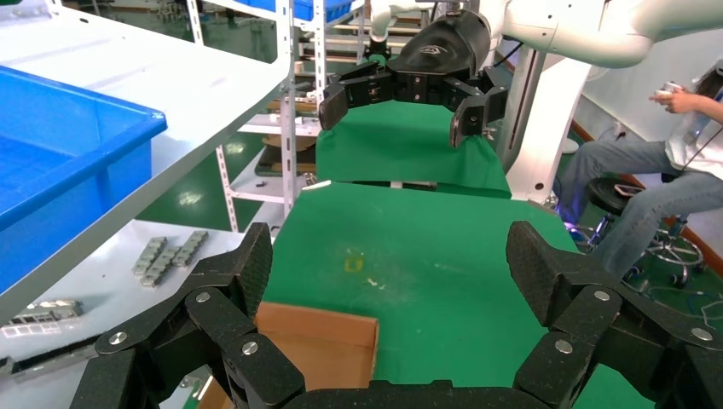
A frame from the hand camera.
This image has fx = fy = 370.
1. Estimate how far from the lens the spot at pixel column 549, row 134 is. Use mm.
1767 mm
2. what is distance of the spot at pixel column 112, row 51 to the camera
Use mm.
580 mm
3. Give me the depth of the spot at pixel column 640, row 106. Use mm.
2703 mm
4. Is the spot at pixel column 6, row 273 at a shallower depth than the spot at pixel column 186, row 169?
Yes
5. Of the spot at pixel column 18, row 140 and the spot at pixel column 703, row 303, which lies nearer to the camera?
The spot at pixel column 18, row 140
